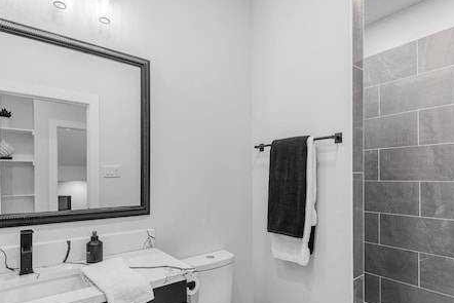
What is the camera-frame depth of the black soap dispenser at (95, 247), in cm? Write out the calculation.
Edge pixels: (94, 231), (94, 263)
True span parallel to the image plane ≈ 15.8 cm
Apparent span = 263 - 231 = 32 px
Focal length ≈ 300 px
Distance from the camera = focal length · true span / apparent span = 300 · 15.8 / 32 = 148.1 cm
